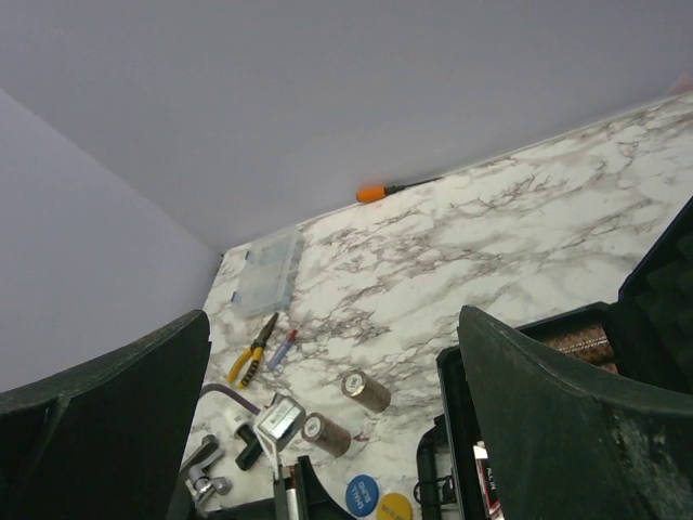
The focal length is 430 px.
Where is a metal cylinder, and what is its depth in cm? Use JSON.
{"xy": [360, 387], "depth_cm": 56.8}
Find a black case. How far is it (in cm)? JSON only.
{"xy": [648, 325], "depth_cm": 42.1}
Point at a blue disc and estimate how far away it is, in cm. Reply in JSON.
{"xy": [362, 497], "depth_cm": 54.5}
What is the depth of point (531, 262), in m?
0.614
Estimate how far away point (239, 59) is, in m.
0.720
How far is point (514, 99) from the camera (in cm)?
70.2
